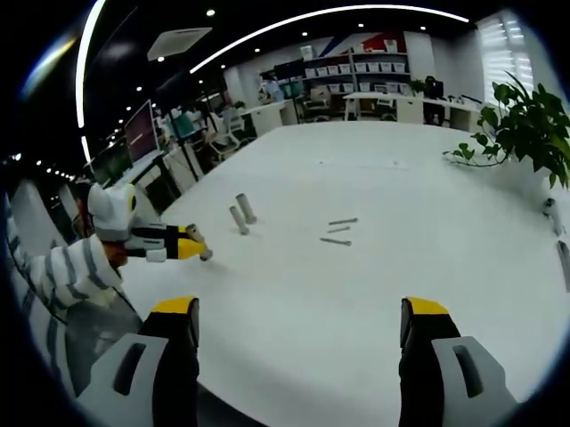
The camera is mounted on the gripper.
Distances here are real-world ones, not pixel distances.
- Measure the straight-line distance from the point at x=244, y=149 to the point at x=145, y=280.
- It's about 753 mm.
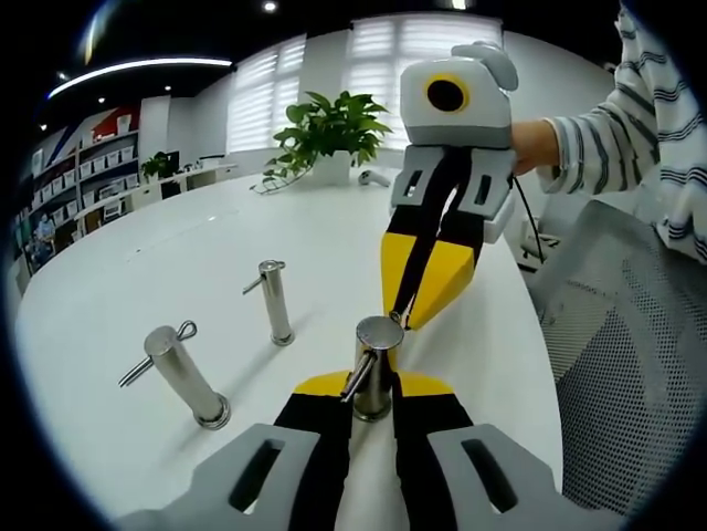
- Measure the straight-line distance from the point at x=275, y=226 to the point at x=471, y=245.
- It's about 352 mm.
